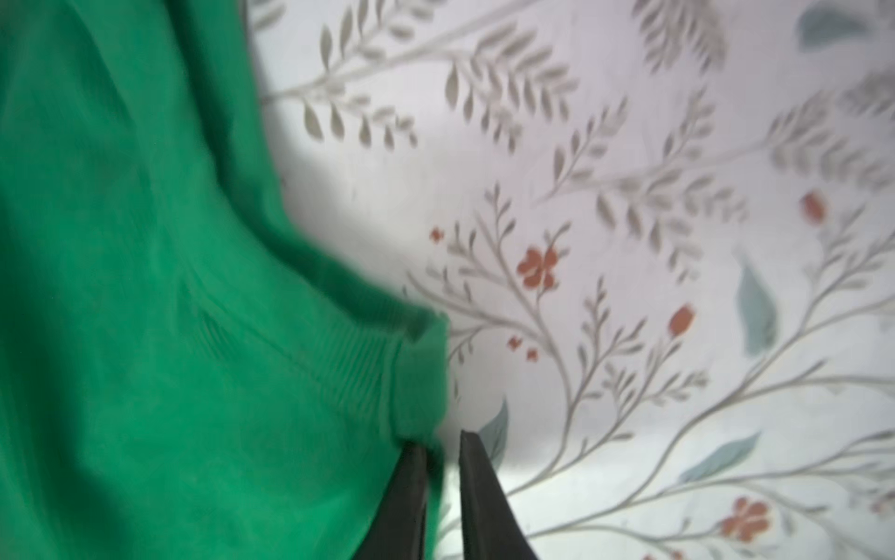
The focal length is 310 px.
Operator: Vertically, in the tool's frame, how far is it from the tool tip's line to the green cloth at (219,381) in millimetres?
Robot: up 18
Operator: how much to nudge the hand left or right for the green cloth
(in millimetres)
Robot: left 66
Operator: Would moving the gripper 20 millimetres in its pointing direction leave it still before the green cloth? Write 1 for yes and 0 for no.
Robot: 0
